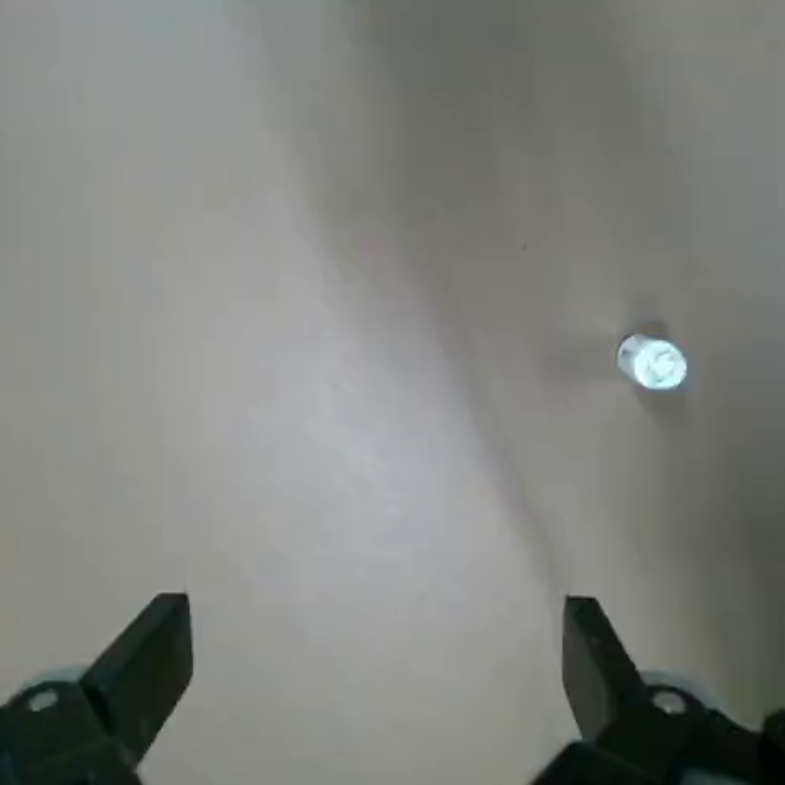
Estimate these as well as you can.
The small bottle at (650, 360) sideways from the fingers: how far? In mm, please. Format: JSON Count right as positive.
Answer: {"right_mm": 164}
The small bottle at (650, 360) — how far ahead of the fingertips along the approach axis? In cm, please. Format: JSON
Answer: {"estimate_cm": 28.8}
